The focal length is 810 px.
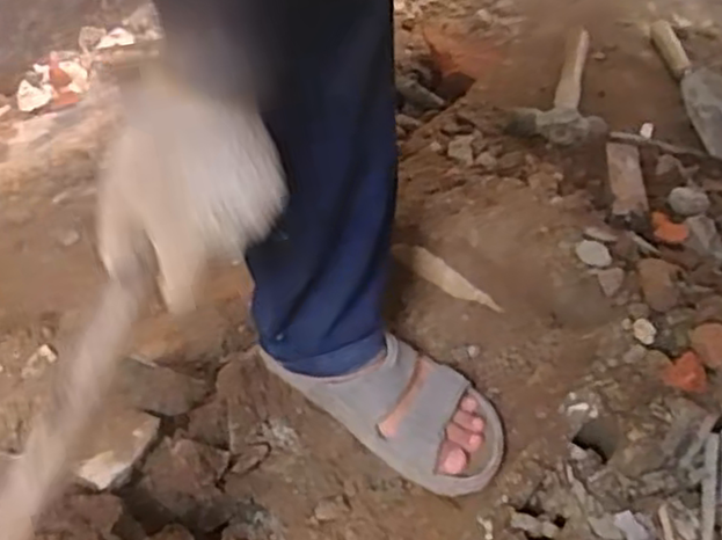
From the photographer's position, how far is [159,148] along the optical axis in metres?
0.480

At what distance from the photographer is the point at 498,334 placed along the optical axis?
86.3 centimetres

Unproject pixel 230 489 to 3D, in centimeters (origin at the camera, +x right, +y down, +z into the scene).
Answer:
(-12.7, 21.3, 78.6)

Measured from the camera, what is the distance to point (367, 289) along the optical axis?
74.3cm

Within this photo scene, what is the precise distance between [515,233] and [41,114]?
818 millimetres

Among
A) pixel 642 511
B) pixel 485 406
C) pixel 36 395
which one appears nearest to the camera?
pixel 642 511

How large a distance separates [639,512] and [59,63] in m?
1.128

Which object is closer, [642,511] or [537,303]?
[642,511]

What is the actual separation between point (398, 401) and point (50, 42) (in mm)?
928

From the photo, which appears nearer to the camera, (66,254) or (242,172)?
(242,172)

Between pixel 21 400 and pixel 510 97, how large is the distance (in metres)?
0.731

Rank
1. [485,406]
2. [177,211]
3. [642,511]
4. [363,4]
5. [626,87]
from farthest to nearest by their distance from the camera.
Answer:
1. [626,87]
2. [485,406]
3. [642,511]
4. [363,4]
5. [177,211]

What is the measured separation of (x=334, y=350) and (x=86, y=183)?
59.6 centimetres

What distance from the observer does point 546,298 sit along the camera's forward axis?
822mm

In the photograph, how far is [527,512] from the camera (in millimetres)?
696

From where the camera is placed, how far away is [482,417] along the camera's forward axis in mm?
800

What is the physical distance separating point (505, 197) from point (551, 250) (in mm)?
106

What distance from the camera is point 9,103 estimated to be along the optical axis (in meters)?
1.304

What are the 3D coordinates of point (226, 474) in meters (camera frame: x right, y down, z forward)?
(-0.132, 0.201, 0.798)

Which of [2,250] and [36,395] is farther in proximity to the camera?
[2,250]

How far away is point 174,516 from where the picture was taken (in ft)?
2.543

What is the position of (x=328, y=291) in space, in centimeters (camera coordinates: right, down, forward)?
(-2.8, 1.8, 69.7)

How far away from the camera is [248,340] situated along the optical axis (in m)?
0.988
